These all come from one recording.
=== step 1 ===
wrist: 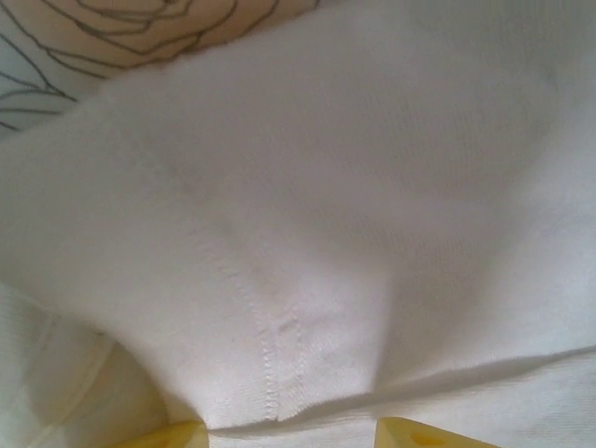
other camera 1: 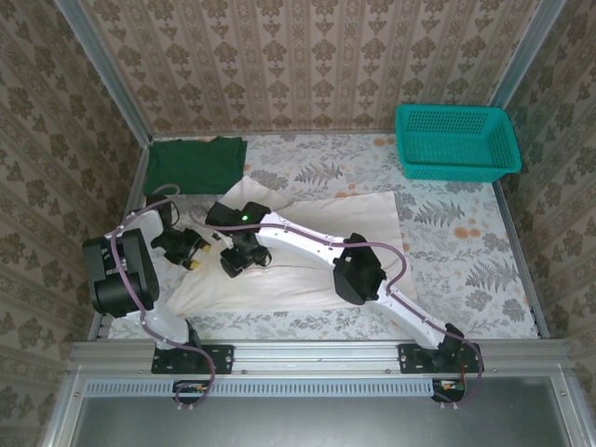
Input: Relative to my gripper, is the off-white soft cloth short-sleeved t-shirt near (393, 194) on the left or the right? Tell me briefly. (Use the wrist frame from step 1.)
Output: The answer is right.
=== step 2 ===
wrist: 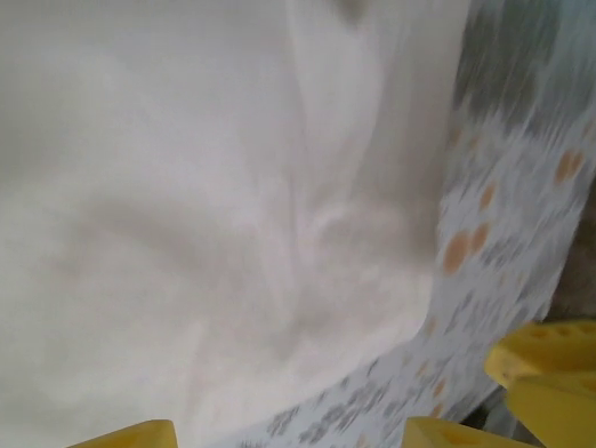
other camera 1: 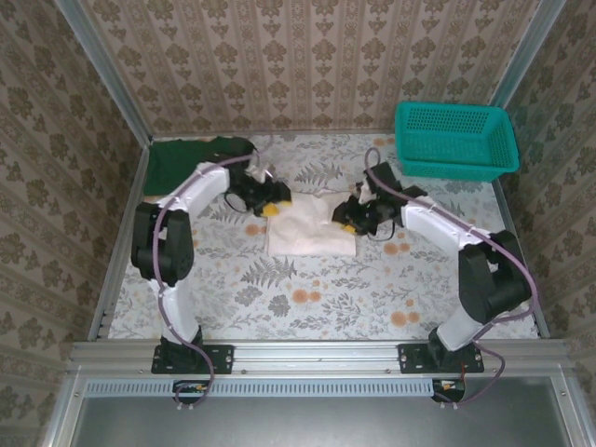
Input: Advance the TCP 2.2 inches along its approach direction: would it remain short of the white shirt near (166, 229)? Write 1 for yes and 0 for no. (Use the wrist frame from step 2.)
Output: 1
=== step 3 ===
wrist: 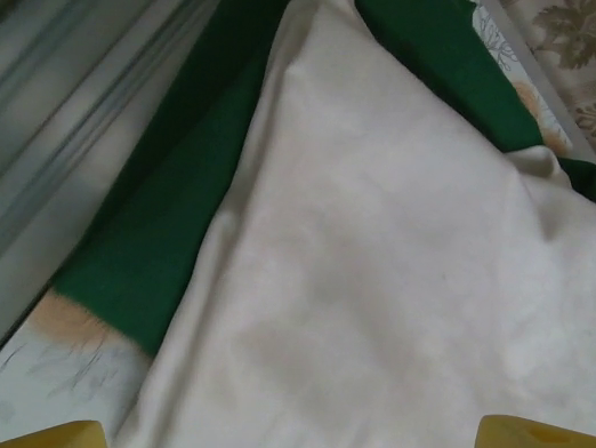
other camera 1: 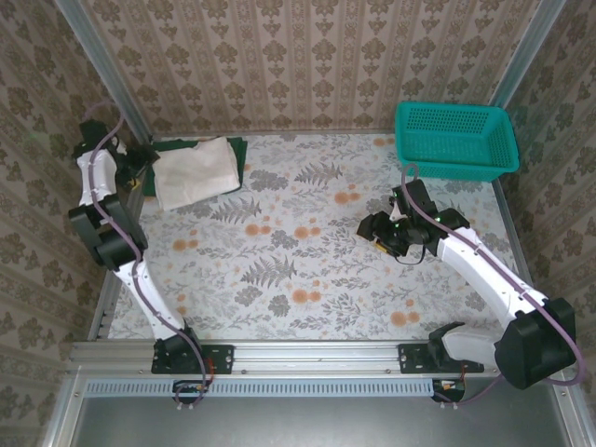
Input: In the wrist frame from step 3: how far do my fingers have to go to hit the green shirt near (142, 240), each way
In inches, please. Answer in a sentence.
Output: 2.1 inches left, 0.5 inches up and 3.2 inches forward to get there.
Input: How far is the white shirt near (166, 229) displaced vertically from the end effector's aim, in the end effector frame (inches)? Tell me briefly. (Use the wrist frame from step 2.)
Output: Target offset 0.4 inches up.
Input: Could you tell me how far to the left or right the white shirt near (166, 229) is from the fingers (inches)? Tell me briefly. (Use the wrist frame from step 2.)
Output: Roughly 1.9 inches left.
